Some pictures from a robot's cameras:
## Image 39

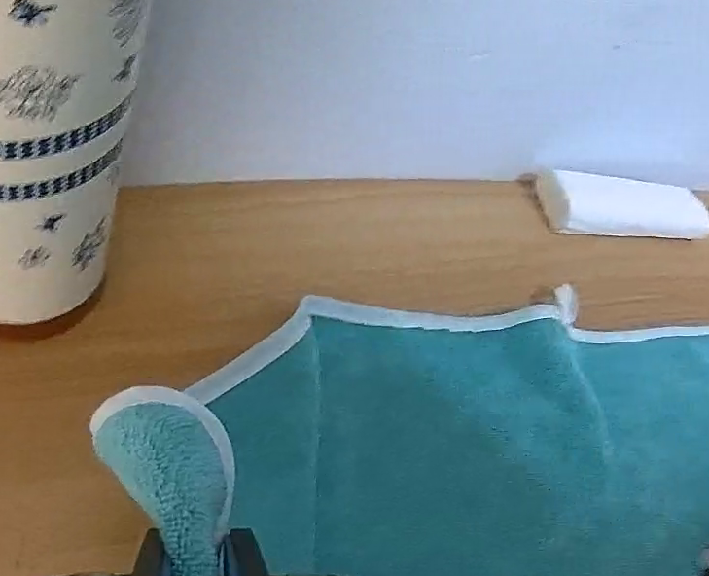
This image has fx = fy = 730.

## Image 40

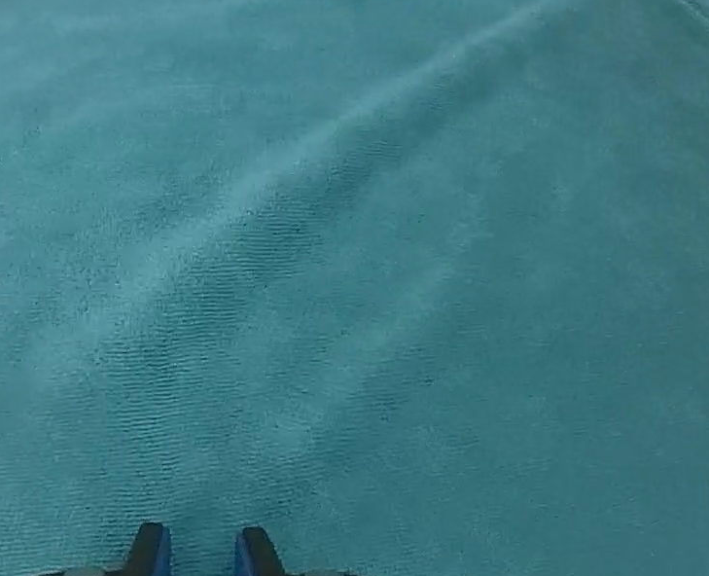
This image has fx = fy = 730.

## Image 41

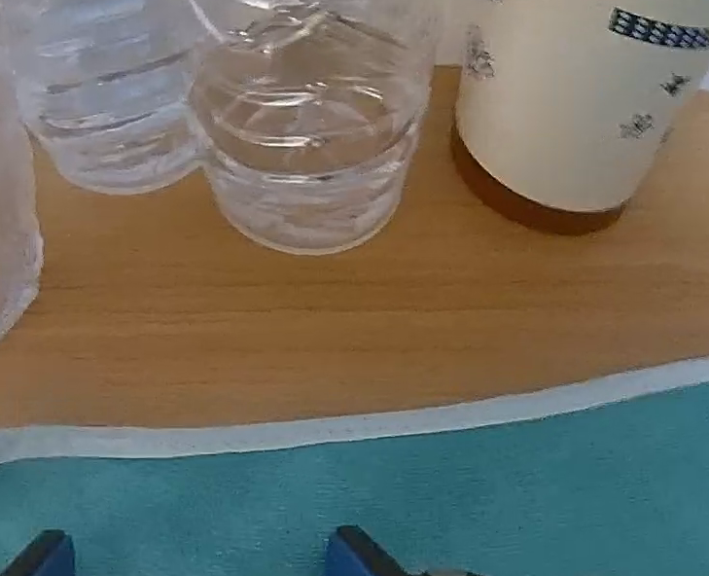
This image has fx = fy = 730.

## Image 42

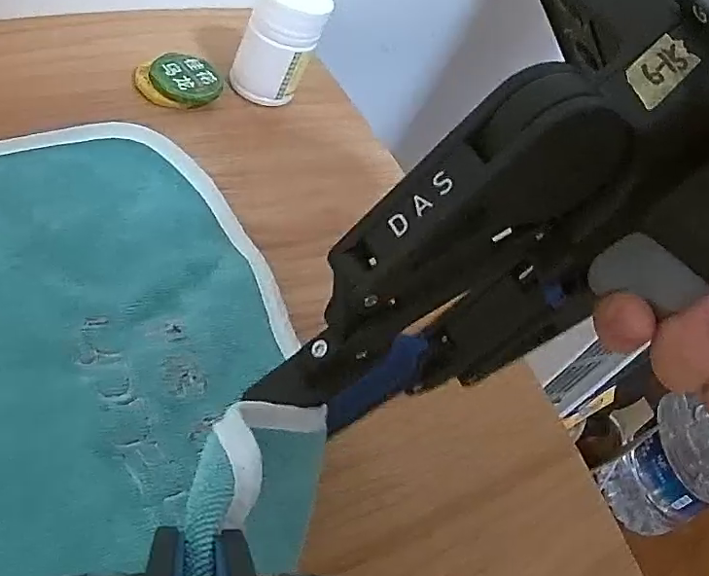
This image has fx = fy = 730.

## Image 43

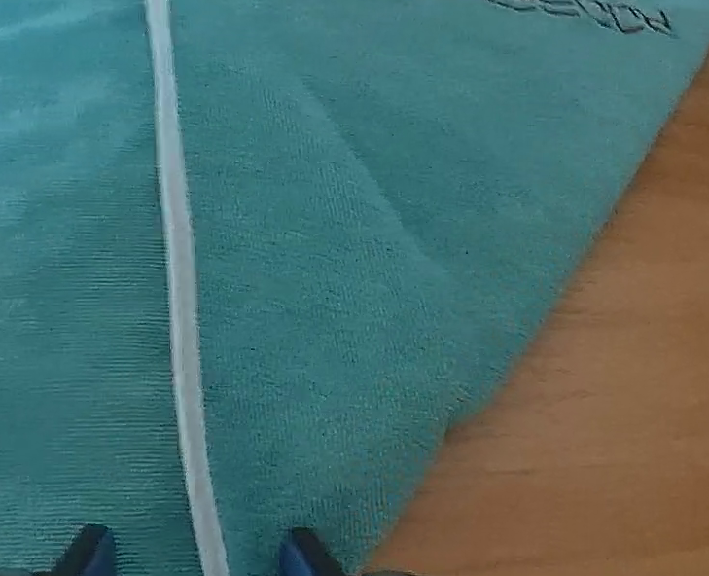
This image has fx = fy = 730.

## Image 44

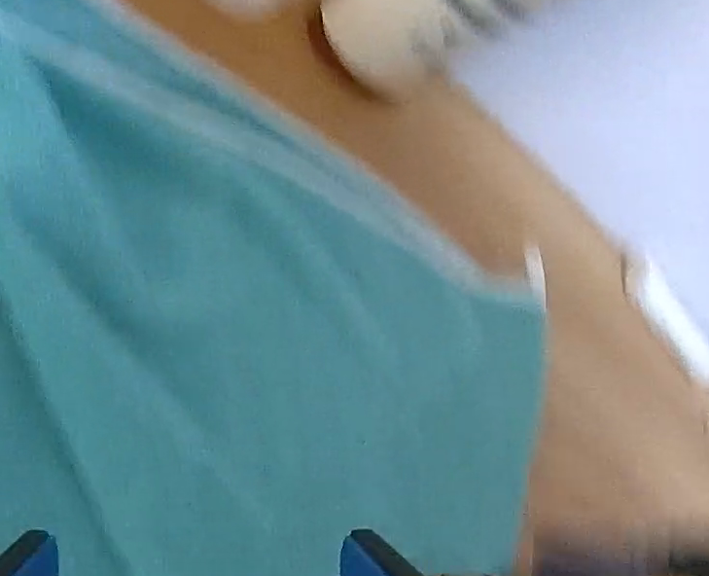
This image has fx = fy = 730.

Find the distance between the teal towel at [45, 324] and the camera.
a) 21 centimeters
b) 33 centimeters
a

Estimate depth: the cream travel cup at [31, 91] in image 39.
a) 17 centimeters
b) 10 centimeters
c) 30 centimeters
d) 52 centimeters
a

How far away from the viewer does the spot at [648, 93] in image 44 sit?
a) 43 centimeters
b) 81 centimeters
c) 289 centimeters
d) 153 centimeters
a

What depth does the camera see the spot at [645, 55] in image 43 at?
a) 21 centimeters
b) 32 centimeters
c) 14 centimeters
b

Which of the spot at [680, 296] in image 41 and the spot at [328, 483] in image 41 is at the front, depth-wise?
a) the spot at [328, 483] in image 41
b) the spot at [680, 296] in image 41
a

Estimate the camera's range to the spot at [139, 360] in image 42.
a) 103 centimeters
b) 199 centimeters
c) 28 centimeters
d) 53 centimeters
c

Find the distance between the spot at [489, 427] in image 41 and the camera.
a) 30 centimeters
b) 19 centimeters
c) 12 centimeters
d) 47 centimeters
b

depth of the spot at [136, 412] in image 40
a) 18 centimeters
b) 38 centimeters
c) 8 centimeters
a

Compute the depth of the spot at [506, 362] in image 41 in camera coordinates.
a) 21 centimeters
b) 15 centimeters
a

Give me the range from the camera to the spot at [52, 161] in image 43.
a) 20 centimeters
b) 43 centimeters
a

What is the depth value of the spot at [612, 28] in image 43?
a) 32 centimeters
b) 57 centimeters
a

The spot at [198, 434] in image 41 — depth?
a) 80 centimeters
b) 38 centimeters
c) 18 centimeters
c

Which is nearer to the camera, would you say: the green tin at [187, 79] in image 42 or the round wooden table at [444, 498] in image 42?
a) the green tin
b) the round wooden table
b

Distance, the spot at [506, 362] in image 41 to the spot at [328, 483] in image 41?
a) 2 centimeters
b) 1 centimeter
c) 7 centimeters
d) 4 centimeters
c

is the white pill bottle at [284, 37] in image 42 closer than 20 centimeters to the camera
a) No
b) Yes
a

